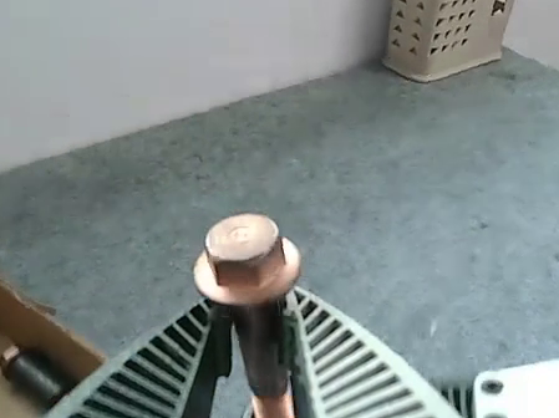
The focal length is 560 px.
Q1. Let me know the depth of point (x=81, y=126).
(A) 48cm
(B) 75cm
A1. (A)

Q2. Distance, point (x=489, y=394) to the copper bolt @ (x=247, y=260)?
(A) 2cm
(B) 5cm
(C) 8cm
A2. (C)

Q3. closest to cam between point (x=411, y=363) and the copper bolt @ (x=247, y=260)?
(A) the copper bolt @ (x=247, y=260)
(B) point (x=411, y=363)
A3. (A)

